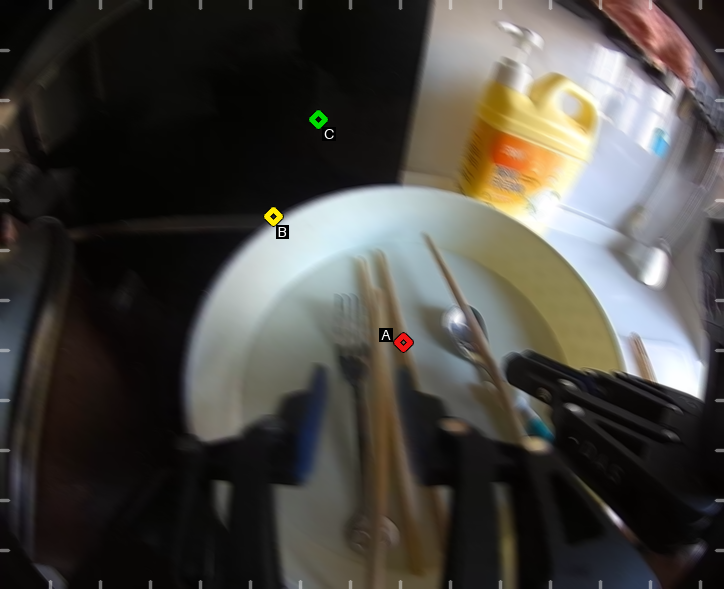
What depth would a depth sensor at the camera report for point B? about 11.2 inches
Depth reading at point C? about 7.8 inches
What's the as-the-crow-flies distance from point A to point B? about 7.9 inches
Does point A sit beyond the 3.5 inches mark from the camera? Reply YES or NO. YES
